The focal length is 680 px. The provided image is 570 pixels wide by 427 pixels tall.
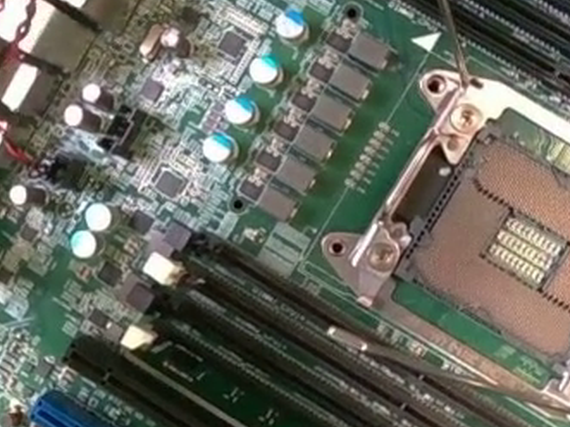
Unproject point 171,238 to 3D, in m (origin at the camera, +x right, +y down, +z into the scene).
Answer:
(-0.031, 0.007, 0.190)

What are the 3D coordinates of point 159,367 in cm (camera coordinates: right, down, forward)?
(-3.3, 4.1, 18.0)

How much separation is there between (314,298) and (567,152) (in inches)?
3.38

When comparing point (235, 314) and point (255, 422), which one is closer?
point (255, 422)

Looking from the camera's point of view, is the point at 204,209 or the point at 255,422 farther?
the point at 204,209

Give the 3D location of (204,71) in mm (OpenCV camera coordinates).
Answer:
(-24, -43, 209)

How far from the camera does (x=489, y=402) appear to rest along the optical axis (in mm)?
197

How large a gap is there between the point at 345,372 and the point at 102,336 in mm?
77

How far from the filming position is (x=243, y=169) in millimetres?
207

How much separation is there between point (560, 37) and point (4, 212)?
0.578ft

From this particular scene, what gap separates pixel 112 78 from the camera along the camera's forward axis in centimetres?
21.2

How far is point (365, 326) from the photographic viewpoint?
0.202m

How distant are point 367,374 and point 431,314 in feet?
0.085

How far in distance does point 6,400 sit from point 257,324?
3.39 inches

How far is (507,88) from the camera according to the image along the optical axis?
19.5cm

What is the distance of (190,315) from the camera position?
20.3 cm

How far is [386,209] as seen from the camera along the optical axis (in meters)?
0.195

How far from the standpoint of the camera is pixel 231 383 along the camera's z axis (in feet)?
0.637

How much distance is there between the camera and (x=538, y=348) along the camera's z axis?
19.3 centimetres

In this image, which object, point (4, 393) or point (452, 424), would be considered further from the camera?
point (4, 393)
